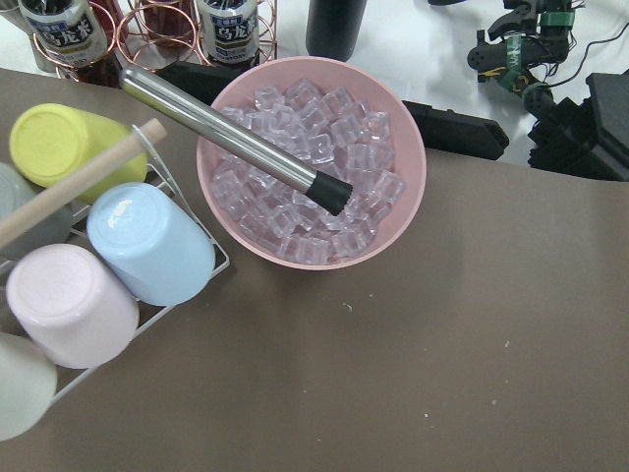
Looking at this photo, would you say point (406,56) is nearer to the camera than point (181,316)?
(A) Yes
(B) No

(B) No

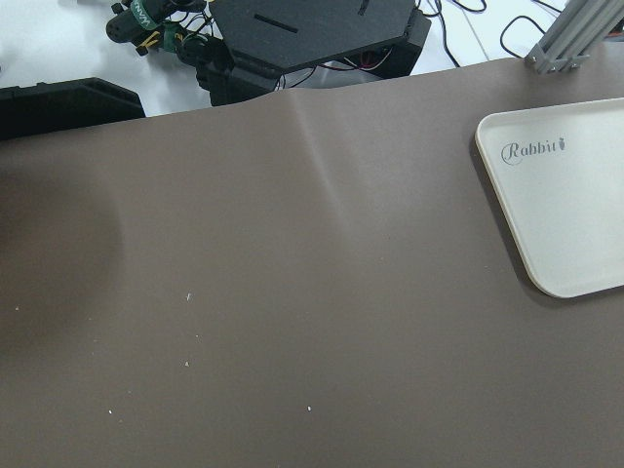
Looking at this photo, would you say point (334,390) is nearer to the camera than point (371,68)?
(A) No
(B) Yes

(B) Yes

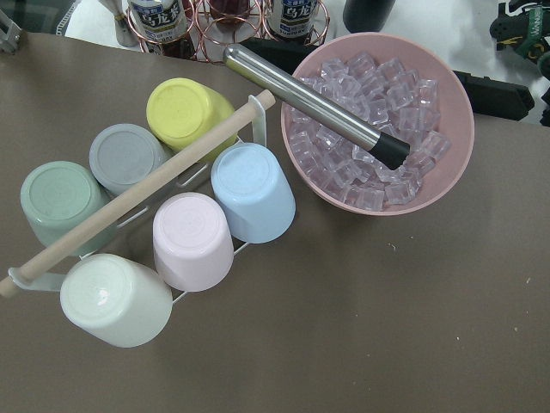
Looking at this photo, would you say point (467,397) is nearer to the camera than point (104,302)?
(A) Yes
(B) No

(B) No

